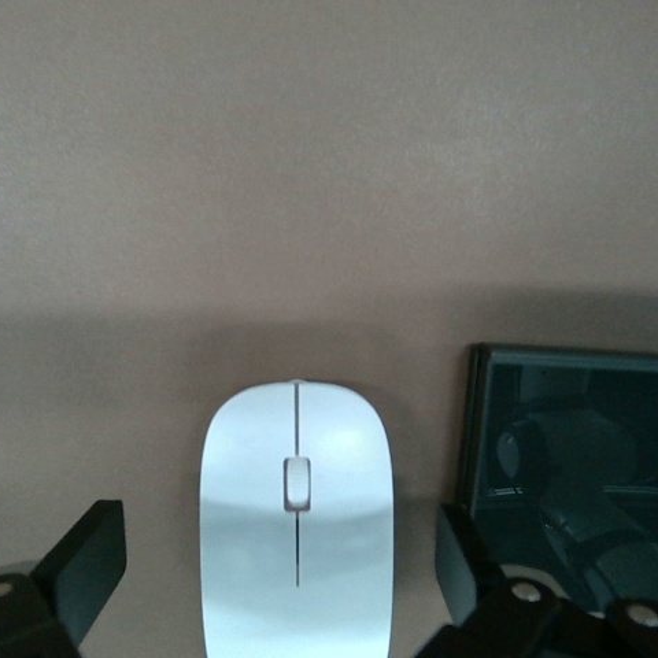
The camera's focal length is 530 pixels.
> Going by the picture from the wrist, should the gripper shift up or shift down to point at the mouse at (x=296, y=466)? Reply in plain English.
Nudge it up.
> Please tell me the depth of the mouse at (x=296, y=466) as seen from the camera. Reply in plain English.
About 15.0 centimetres from the camera.
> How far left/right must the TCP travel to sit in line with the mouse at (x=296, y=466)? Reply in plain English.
0.5 centimetres right, roughly.
